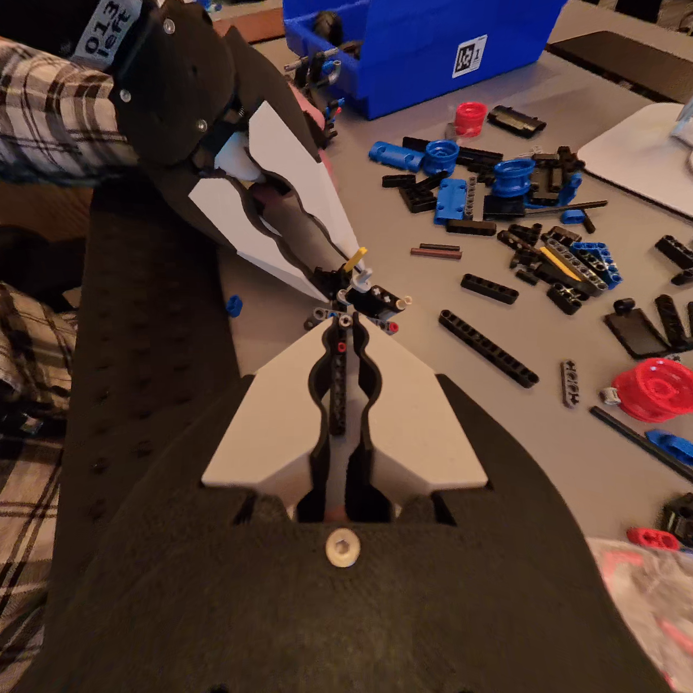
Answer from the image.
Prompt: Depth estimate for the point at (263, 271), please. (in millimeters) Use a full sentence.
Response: From the lens, the point at (263, 271) is about 241 millimeters away.

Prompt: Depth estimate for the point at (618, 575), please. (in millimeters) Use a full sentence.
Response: From the lens, the point at (618, 575) is about 130 millimeters away.

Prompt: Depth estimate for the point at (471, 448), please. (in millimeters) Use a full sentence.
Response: From the lens, the point at (471, 448) is about 71 millimeters away.

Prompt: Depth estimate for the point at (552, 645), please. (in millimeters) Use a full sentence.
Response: From the lens, the point at (552, 645) is about 40 millimeters away.

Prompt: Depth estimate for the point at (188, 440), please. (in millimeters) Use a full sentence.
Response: From the lens, the point at (188, 440) is about 72 millimeters away.

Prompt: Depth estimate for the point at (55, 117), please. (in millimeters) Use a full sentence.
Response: From the lens, the point at (55, 117) is about 232 millimeters away.

